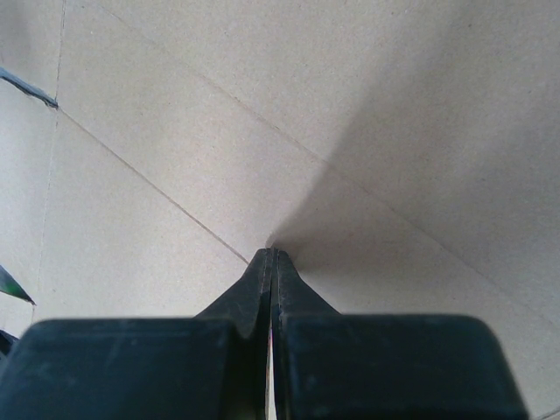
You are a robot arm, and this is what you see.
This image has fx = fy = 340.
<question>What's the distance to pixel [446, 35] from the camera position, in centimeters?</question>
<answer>Approximately 9.6 centimeters.</answer>
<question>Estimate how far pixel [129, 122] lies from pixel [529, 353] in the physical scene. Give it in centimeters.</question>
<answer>Approximately 18.3 centimeters.</answer>
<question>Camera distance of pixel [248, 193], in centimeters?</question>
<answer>Approximately 14.3 centimeters.</answer>
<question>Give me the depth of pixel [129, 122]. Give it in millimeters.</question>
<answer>Approximately 158 millimeters.</answer>
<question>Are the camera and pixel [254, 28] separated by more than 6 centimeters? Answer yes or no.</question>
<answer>Yes.</answer>
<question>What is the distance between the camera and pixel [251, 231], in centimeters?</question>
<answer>Approximately 14.9 centimeters.</answer>
